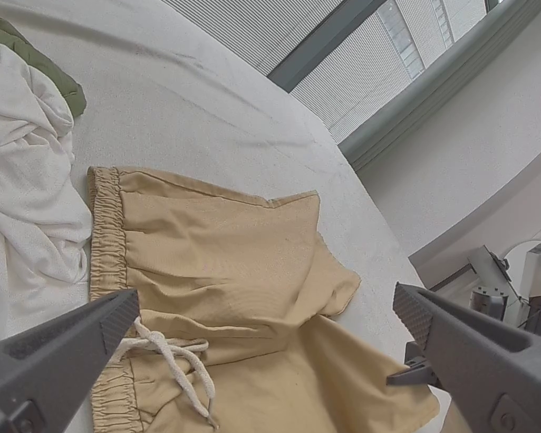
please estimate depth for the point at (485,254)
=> 1915 mm
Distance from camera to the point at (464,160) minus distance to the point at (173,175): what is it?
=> 1374 mm
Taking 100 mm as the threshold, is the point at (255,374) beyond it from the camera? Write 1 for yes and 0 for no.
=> 1
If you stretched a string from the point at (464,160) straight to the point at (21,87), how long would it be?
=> 2261 mm
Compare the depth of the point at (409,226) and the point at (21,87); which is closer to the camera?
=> the point at (21,87)
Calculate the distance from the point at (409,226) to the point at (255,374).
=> 1970 mm
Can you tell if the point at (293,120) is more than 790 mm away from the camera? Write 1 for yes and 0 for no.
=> 1
